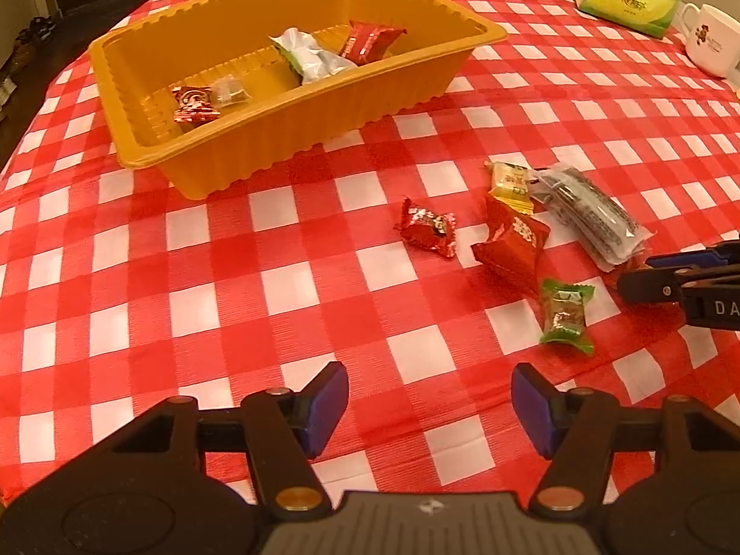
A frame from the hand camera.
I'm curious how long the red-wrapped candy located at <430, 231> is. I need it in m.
0.032 m
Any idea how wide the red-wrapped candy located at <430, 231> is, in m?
0.021 m
